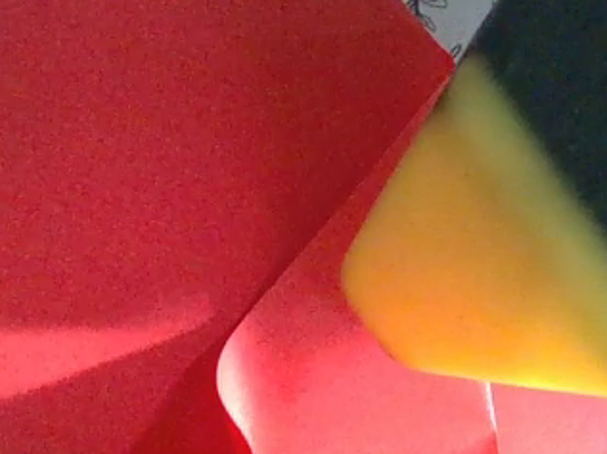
Estimate how far the red sheet @ <12, 112> lies from point <303, 353> in the physical scene. Give it in centimetres. Format: JSON
Answer: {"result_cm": 5.0}
From this vantage point, how far off is point <276, 113>? Give it in centimetres. Format: JSON
Answer: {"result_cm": 11.1}
Between point <598, 173> and point <303, 353>, how much farther out is the latter? Give it in centimetres. Format: JSON
Answer: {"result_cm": 3.8}
How distant is point <470, 190> from point <106, 332>? Give it in centimetres. Format: JSON
Answer: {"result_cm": 5.0}
Distance from camera to the red sheet @ <12, 112>: does it exceed 3.9cm? Format: JSON
Answer: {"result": true}
